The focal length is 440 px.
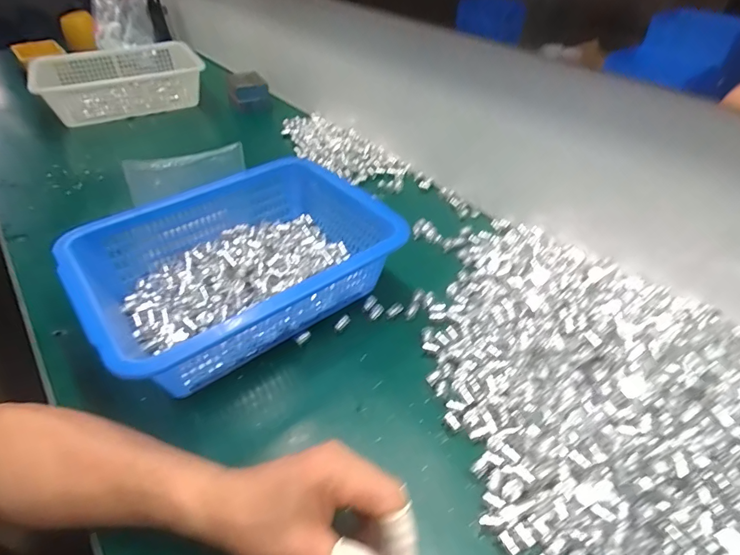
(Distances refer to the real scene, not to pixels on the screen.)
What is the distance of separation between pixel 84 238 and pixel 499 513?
1.499ft

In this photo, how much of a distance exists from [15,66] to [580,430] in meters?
1.258

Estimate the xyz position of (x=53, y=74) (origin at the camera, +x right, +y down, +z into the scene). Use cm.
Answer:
(-66.6, -42.8, 91.6)

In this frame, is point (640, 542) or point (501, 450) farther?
point (501, 450)

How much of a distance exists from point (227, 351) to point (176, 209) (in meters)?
0.196

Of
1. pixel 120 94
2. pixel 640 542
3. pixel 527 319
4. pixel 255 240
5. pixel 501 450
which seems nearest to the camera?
pixel 640 542

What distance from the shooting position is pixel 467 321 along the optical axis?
0.471 meters

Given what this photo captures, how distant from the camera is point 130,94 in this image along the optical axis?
854 millimetres

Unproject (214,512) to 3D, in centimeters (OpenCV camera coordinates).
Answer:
(-9.7, 14.6, 27.0)

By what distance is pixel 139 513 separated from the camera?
0.945ft

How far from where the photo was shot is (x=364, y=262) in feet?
1.374

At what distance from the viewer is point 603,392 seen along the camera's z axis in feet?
1.227

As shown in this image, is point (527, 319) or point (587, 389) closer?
point (587, 389)

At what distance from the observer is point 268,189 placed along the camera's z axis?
0.554 m

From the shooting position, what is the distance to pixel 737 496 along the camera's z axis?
1.041 feet

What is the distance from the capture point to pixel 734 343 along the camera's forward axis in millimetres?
386

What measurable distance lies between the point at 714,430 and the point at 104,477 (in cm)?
44.4

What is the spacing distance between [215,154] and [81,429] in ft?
1.055

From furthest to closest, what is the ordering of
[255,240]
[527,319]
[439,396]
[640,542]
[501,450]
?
1. [255,240]
2. [527,319]
3. [439,396]
4. [501,450]
5. [640,542]

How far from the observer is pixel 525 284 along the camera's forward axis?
0.490 metres

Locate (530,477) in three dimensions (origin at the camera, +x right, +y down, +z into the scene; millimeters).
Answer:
(127, 158, 344)

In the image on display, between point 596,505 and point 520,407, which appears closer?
point 596,505

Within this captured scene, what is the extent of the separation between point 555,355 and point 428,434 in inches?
5.41
